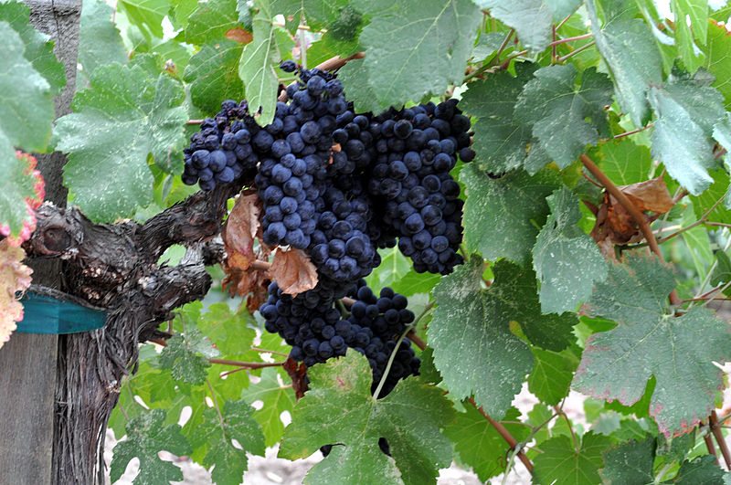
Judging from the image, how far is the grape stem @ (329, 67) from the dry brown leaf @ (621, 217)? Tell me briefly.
About 9.6 in apart.
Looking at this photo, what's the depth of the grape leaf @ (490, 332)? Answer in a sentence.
Its depth is about 32.7 in.
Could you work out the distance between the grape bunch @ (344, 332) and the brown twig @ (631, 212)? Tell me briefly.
Straight line: 9.0 in.
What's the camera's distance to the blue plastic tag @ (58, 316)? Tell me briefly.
31.2 in from the camera.
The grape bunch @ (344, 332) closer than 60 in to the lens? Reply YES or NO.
YES
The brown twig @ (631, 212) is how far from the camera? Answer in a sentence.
The camera is 34.9 in from the brown twig @ (631, 212).
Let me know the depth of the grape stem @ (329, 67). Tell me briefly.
Close to 32.4 in.
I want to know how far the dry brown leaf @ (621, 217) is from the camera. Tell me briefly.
35.1 in.
